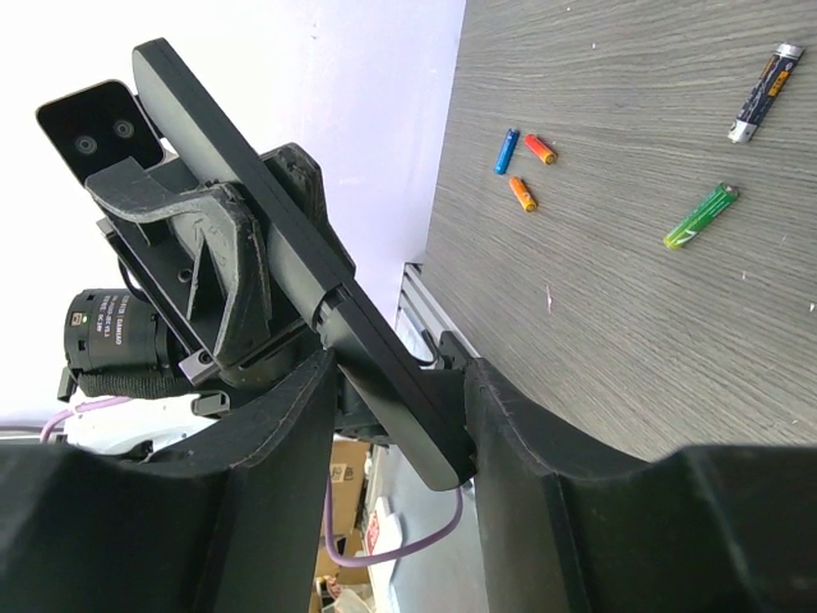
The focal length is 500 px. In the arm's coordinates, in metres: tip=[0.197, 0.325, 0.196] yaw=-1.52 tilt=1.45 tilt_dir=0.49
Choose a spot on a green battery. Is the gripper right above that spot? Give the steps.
Green battery: at (724, 194)
Spot straight below the gripper: right of the picture
Error right in the picture ≈ -0.024 m
Error up in the picture ≈ 0.093 m
Picture right, in the arm's axes = (cos(yaw), sin(yaw)) = (cos(-1.52), sin(-1.52)) = (0.051, -0.999)
Picture up, in the arm's axes = (-sin(yaw), cos(yaw)) = (0.999, 0.051)
Move = error right × picture right + error up × picture up = -0.024 × (0.051, -0.999) + 0.093 × (0.999, 0.051) = (0.092, 0.029) m
Goal = tip + move = (0.197, 0.325) + (0.092, 0.029) = (0.289, 0.354) m
Length of the move = √(0.092² + 0.029²) = 0.096 m
Lined up (within 0.02 m)? 0.096 ≥ 0.02, so no
